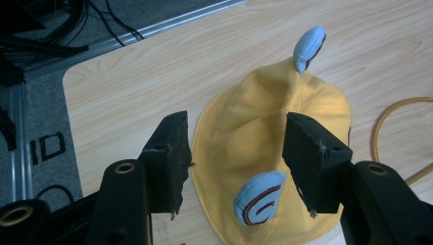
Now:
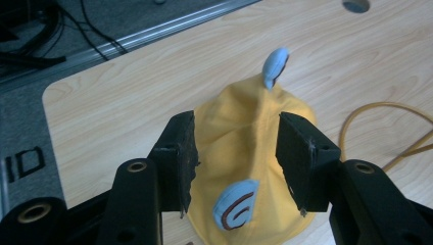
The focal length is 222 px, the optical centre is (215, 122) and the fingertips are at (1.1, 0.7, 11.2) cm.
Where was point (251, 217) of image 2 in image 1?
[275, 214]
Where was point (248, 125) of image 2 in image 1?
[276, 111]
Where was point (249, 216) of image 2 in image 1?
[273, 212]
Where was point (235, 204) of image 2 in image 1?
[259, 197]
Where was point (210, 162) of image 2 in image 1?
[231, 152]
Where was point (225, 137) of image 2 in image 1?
[248, 125]
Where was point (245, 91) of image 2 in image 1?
[273, 75]
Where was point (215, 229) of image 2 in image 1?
[233, 223]
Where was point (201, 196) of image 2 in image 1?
[218, 187]
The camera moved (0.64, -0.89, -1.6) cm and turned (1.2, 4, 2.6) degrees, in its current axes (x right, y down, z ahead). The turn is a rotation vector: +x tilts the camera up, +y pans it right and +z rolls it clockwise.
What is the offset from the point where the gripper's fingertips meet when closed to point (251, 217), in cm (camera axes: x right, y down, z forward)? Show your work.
In image 1: (275, 214)
Lens distortion: small
Without the rotation = (275, 214) rotated by (-1.2, -4, -2.6) degrees = (263, 215)
Parallax in x = 263 - 251 = 12 px
Pixels from centre = 263 - 215 = 48 px
Depth = (focal length * move right - pixels from centre * move ahead) / parallax = (222 * 0.64 - 48 * (-1.6)) / 12 = (142.08 - (-76.8)) / 12 = 218.88 / 12 = 18.2 cm
Right of the camera = (x - centre x) * depth / focal length = (251 - 215) * 18.2 / 222 = 3.0 cm
Down from the camera = (y - centre y) * depth / focal length = (217 - 122) * 18.2 / 222 = 7.8 cm
Offset = (right, down, depth) - fingertips = (3.0, 7.8, 18.2) - (1.1, 0.7, 11.2) = (1.9, 7.1, 7.0) cm
Between the fingers? no
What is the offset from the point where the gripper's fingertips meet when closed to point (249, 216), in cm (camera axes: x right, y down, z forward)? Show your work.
In image 1: (273, 212)
Lens distortion: small
Without the rotation = (273, 212) rotated by (-1.2, -4, -2.6) degrees = (261, 214)
Parallax in x = 261 - 249 = 12 px
Pixels from centre = 261 - 215 = 46 px
Depth = (focal length * move right - pixels from centre * move ahead) / parallax = (222 * 0.64 - 46 * (-1.6)) / 12 = (142.08 - (-73.6)) / 12 = 215.68 / 12 = 18.0 cm
Right of the camera = (x - centre x) * depth / focal length = (249 - 215) * 18.0 / 222 = 2.8 cm
Down from the camera = (y - centre y) * depth / focal length = (216 - 122) * 18.0 / 222 = 7.6 cm
Offset = (right, down, depth) - fingertips = (2.8, 7.6, 18.0) - (1.1, 0.7, 11.2) = (1.7, 6.9, 6.8) cm
Between the fingers? no
